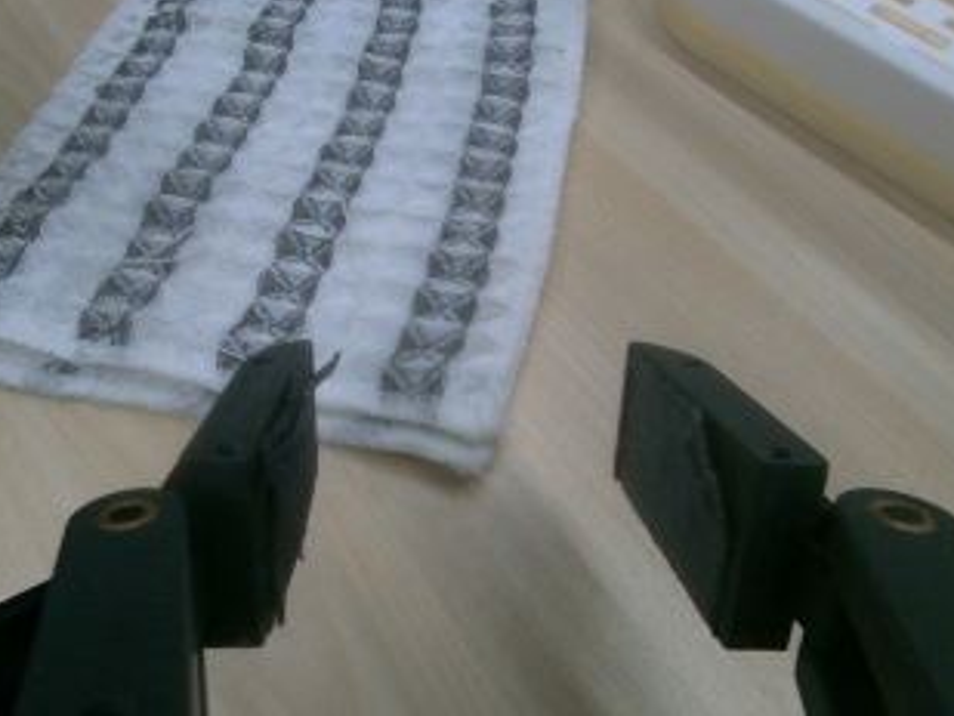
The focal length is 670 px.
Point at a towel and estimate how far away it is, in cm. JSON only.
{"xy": [273, 180], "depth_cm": 16.8}
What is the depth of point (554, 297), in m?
0.153
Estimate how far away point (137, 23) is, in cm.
19.9
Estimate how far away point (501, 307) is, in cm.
14.9
